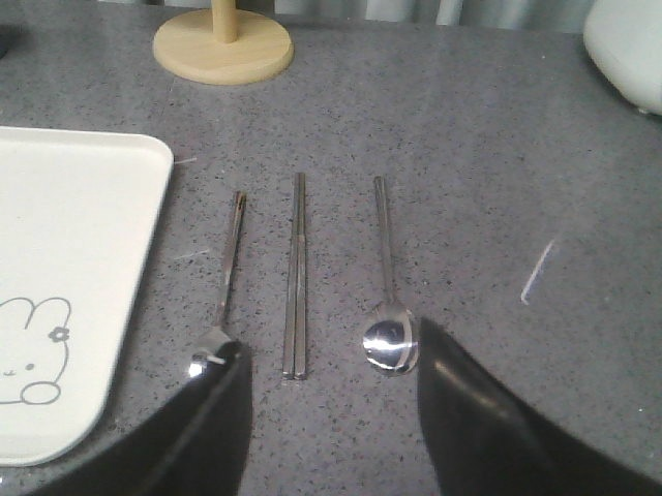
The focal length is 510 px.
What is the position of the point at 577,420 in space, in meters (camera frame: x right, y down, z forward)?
(0.146, 0.107, 0.300)

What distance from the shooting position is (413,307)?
345 mm

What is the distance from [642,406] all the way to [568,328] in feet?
0.199

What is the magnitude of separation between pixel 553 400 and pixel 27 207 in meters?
0.380

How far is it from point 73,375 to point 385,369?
0.181 meters

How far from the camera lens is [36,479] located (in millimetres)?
256

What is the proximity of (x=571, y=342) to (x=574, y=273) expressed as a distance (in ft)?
0.206

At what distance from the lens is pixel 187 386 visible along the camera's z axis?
0.091 m

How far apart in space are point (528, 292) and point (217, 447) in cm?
31.9

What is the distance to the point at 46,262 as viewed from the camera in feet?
1.128

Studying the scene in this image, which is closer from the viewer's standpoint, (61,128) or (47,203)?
(47,203)

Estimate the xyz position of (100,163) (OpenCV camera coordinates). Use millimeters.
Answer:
(-182, -58, 412)

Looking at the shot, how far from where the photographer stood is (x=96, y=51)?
1.742ft

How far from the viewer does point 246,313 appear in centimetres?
33.1

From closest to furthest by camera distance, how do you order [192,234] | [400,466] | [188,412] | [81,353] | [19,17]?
[188,412] < [400,466] < [81,353] < [192,234] < [19,17]

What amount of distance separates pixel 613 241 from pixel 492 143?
13.8cm

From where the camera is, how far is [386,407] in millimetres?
296

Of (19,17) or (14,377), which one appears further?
(19,17)

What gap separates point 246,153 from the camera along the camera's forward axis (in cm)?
44.0

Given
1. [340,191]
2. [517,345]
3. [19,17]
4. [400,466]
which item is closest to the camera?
[400,466]

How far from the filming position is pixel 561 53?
61.3 cm

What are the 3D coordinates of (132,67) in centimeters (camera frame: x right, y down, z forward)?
(-19.6, -16.9, 51.5)

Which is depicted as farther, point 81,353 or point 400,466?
point 81,353
